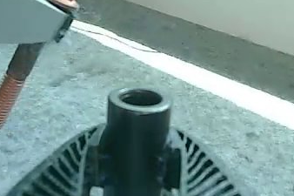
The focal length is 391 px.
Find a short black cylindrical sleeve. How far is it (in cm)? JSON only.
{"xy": [140, 116], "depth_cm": 10.5}
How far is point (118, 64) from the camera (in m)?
0.42
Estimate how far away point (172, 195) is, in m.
0.26
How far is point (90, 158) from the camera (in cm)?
10.9
